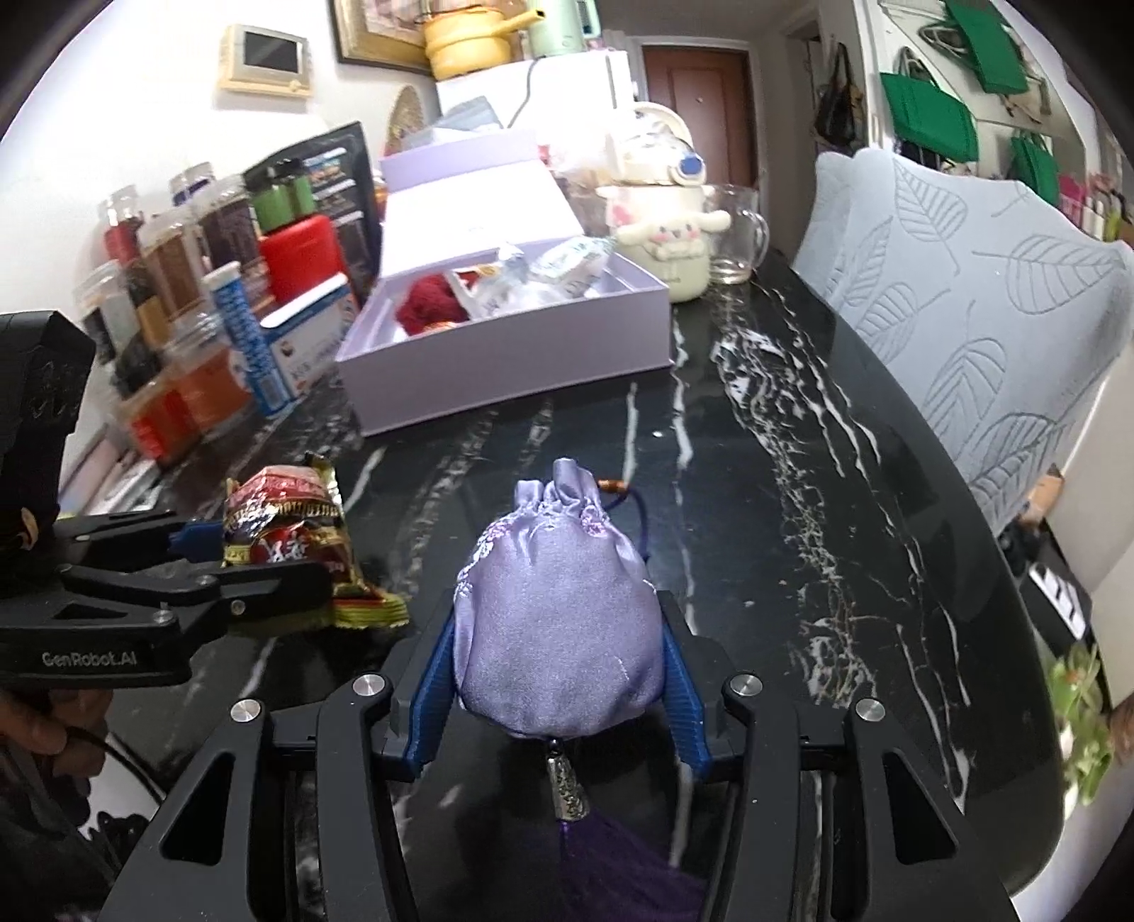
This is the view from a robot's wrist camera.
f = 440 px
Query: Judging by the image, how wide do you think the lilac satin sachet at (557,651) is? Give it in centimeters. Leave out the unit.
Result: 4.9
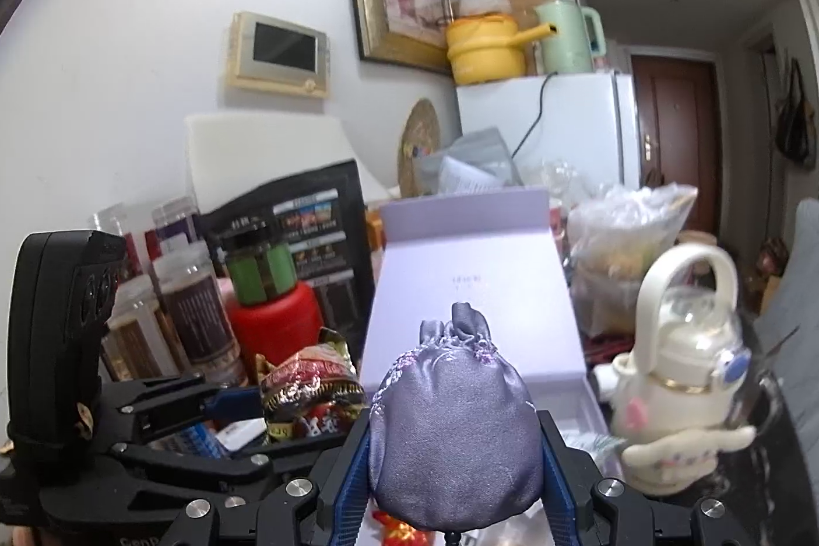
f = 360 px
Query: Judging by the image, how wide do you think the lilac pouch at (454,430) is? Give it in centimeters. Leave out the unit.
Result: 4.9
